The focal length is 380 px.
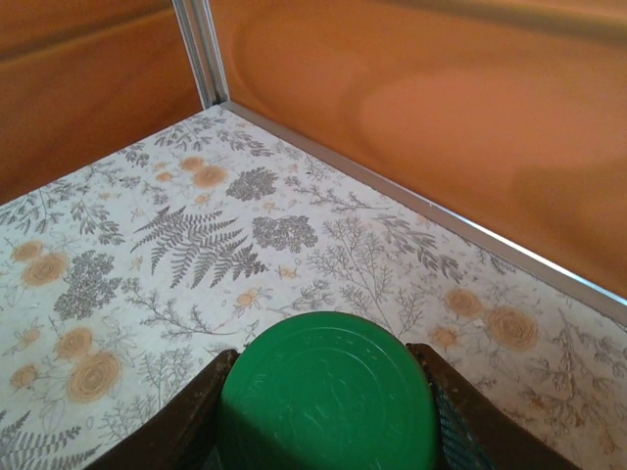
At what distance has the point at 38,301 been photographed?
0.349 metres

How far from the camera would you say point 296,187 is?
1.438 ft

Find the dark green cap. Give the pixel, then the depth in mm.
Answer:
(325,393), 74 mm

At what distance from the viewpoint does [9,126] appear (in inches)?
18.76

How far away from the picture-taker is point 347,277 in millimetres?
345

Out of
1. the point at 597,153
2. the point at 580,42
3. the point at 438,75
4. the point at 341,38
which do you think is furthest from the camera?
the point at 341,38

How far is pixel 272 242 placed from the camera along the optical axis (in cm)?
38.1

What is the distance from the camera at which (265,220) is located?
0.403m

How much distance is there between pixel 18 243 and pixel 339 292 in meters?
0.349

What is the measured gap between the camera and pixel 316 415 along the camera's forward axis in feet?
0.237

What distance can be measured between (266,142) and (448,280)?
0.983 feet

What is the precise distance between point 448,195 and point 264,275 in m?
0.219

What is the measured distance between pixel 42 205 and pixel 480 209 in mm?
497

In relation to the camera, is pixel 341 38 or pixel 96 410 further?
pixel 341 38

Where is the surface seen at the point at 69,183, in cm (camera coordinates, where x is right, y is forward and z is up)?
(-30.8, 47.3, 6.9)

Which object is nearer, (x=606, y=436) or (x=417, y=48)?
(x=606, y=436)

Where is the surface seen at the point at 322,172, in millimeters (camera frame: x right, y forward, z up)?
(9, 454, 78)

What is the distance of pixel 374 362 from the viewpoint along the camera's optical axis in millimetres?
77
